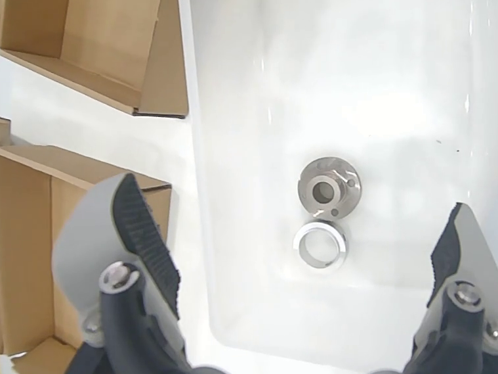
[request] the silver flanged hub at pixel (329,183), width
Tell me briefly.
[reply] 5.3 cm
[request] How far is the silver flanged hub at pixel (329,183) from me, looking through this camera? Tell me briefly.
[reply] Maybe 25.6 cm.
